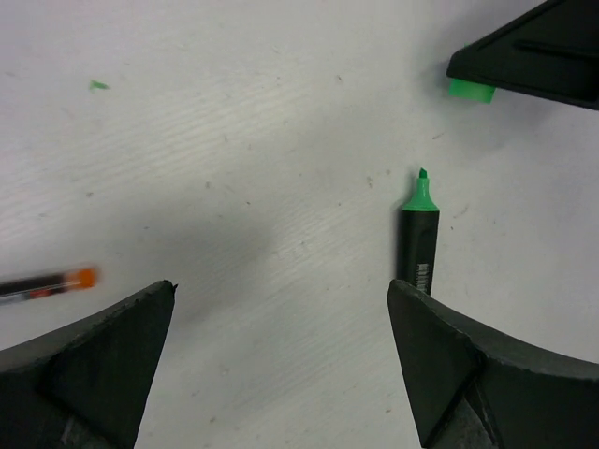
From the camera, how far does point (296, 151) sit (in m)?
0.214

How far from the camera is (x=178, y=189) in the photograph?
0.627 feet

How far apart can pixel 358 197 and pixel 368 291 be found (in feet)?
0.204

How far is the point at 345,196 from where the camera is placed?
9.00 inches

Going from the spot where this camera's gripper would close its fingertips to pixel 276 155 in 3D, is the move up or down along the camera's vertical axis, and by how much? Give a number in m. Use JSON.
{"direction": "up", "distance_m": 0.066}

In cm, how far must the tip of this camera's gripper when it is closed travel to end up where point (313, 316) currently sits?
8.6

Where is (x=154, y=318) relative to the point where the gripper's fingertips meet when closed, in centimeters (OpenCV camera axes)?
(-4.5, 0.8, -2.0)

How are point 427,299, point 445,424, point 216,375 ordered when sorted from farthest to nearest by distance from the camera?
point 216,375 → point 427,299 → point 445,424

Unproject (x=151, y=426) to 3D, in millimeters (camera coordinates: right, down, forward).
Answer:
(-84, 108, 196)

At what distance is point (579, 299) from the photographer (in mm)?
327

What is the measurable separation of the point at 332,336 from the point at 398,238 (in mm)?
78

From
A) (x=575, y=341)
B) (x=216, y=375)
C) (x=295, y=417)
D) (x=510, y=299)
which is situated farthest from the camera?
(x=575, y=341)

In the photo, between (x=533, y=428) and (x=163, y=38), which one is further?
(x=163, y=38)

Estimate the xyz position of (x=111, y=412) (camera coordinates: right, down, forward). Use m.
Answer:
(-0.052, 0.050, 0.098)

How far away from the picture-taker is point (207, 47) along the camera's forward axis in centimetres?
19.0

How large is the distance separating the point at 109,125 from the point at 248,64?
0.259 ft

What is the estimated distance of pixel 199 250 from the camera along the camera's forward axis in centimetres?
19.8

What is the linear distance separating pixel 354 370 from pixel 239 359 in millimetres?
80

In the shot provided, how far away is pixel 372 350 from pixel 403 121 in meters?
0.155

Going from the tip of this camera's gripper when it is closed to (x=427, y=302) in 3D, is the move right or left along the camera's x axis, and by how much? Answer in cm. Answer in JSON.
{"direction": "right", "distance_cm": 4.8}

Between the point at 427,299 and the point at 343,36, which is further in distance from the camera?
the point at 343,36

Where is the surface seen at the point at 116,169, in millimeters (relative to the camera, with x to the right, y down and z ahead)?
(-93, -29, 179)

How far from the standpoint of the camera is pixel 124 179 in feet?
0.594

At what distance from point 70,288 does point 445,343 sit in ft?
0.549

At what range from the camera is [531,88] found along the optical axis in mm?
200

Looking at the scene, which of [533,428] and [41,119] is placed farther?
[41,119]

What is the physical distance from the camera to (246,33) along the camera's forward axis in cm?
19.7
